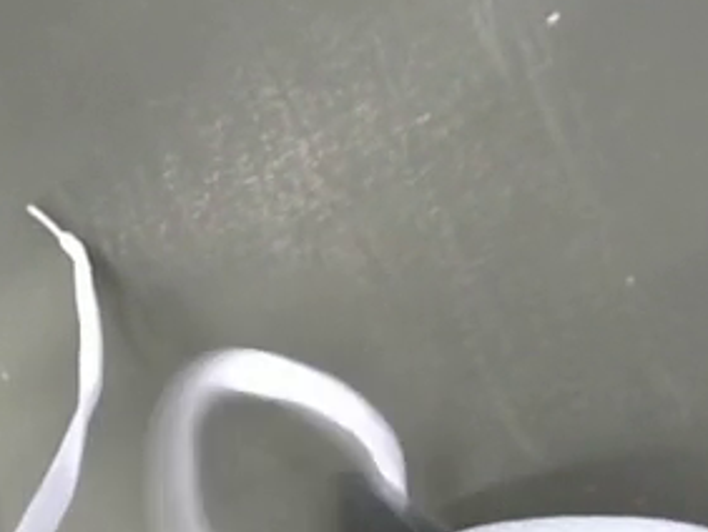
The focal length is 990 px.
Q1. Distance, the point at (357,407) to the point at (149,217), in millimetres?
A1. 86 mm

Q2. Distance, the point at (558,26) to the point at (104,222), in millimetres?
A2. 138 mm

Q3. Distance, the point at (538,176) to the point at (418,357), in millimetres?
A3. 53 mm

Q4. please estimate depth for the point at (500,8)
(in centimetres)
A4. 26.4 cm

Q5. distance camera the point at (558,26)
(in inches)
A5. 10.2 in

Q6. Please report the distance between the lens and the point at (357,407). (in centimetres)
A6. 26.2 cm

